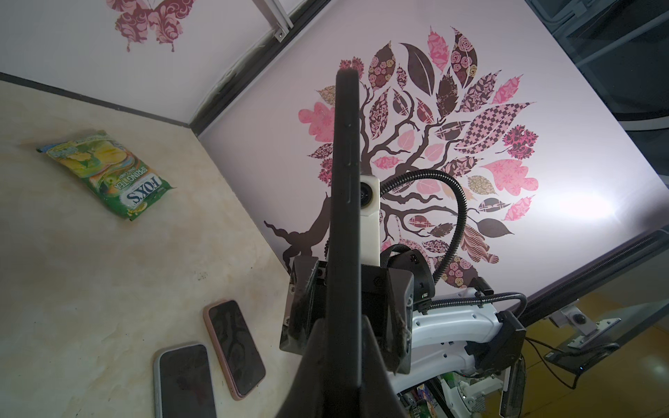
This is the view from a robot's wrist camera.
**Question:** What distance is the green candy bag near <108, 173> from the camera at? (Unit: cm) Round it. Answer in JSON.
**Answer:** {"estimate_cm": 39}

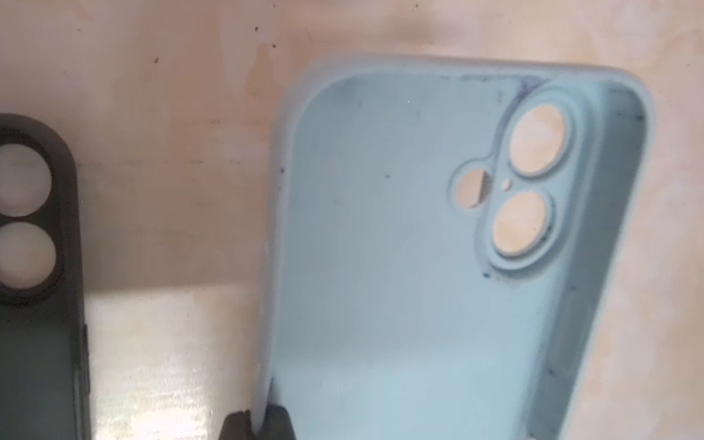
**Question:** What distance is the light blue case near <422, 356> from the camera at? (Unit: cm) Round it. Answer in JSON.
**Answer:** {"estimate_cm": 11}

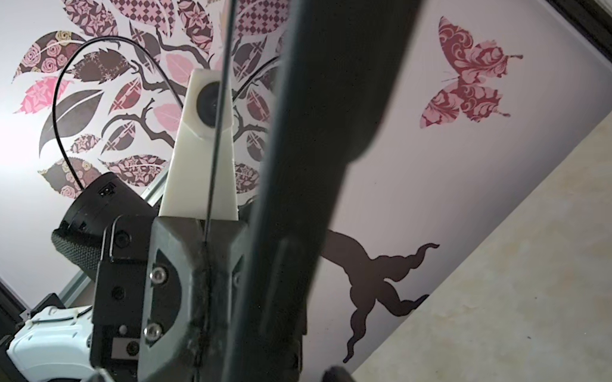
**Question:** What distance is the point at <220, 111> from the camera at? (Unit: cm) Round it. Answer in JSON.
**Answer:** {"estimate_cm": 19}

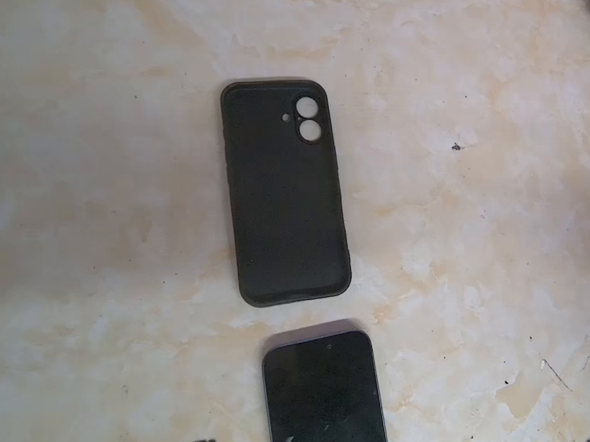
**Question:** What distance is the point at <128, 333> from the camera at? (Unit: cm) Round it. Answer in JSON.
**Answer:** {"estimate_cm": 26}

